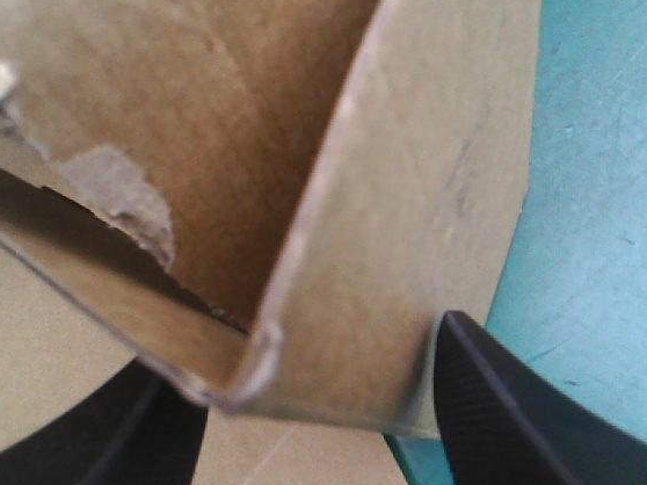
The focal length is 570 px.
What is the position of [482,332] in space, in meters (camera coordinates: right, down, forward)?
(0.030, 0.017, 0.109)

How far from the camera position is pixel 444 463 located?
0.217m

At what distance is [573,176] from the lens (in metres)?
0.229

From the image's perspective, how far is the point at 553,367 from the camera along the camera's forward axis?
0.215 metres

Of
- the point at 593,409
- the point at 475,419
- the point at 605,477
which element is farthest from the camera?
the point at 593,409

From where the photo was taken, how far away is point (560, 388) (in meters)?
0.213

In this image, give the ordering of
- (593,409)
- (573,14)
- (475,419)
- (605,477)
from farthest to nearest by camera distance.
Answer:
(573,14) > (593,409) > (475,419) > (605,477)

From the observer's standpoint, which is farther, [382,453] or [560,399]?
[382,453]

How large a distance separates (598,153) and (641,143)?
1.5 centimetres

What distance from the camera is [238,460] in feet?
0.749

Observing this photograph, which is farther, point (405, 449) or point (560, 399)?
point (405, 449)

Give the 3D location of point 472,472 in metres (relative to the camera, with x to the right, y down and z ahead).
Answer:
(0.025, 0.039, 0.101)

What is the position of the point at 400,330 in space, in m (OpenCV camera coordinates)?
(0.014, 0.016, 0.108)

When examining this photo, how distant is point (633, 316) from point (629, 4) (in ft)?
0.424

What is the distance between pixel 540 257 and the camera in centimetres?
22.6

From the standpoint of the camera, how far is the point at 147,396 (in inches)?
3.43

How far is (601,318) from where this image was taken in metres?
0.214

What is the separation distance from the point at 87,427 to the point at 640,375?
0.629 feet

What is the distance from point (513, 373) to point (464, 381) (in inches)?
0.41

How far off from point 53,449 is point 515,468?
60mm

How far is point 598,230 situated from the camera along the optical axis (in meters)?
0.222
